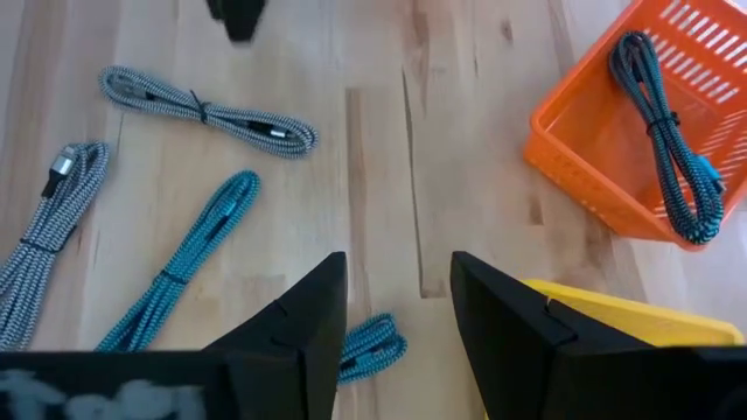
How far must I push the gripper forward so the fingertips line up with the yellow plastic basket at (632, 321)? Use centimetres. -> 6
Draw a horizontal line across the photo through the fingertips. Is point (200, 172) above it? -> yes
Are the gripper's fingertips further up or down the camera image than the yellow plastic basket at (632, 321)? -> up
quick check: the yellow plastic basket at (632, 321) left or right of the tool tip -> right
